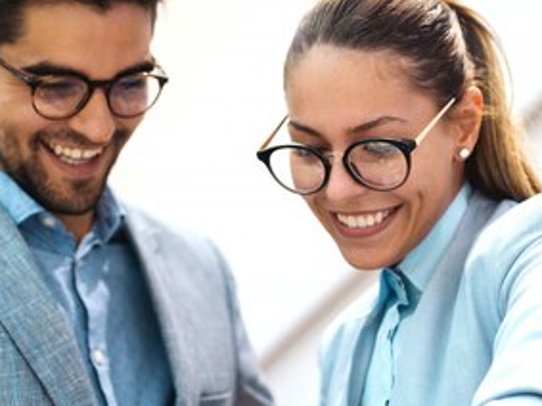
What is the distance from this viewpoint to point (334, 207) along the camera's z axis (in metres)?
1.36

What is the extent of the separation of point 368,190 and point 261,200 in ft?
6.35

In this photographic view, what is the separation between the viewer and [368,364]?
141 centimetres

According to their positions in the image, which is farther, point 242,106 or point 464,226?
point 242,106

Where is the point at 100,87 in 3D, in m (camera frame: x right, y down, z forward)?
(-0.18, -0.12, 1.59)

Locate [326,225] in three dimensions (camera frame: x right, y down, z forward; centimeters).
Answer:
(5, 2, 140)

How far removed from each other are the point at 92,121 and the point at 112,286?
0.64 ft

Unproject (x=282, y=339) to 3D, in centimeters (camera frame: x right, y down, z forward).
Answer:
(2, 29, 312)

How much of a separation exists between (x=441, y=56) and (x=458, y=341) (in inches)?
11.2

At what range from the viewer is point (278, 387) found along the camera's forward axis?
10.5 ft

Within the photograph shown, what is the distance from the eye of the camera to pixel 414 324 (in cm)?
131

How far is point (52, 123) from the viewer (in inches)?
62.6

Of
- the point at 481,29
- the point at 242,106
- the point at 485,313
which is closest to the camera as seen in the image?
the point at 485,313

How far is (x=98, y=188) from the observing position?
64.1 inches

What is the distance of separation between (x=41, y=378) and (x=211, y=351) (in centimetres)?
26

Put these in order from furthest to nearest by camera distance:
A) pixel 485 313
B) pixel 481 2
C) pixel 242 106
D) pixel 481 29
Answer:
pixel 242 106 > pixel 481 2 > pixel 481 29 > pixel 485 313

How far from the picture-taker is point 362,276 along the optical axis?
9.33 feet

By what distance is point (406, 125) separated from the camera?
1.35 m

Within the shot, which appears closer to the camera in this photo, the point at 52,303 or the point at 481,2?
the point at 52,303

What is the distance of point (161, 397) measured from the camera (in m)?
1.60

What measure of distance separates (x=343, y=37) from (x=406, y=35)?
0.06 m

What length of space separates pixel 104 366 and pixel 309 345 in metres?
1.54
